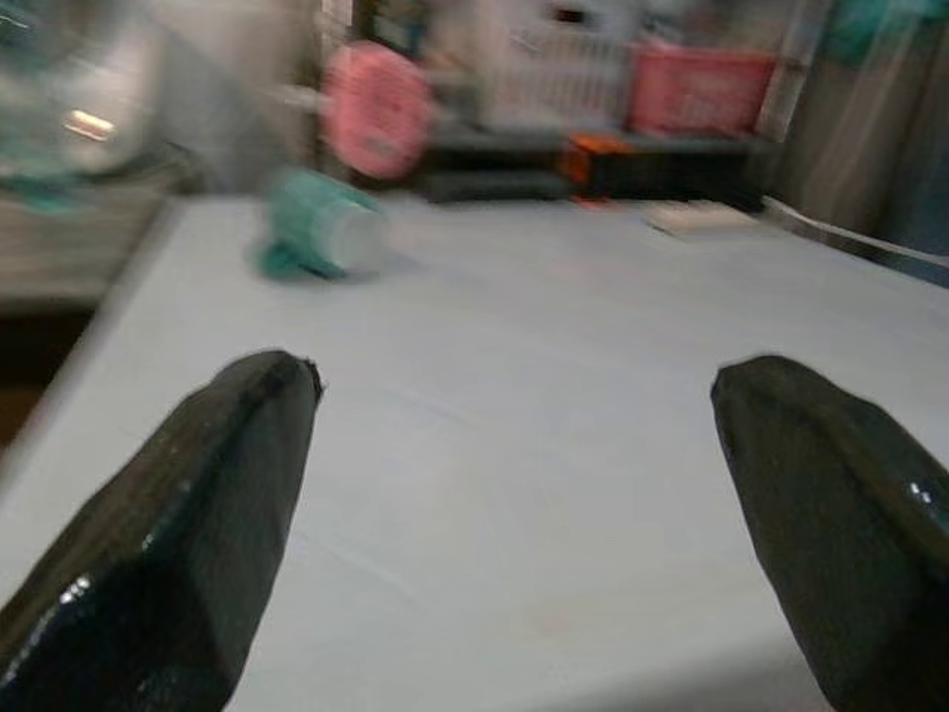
For the pink plastic basket located at (690, 89), the width is 12.5 cm.
As far as I can tell, the white plastic basket located at (552, 60) is 83.5 cm from the camera.
The scene depth at the pink plastic basket located at (690, 89) is 92.2 cm.
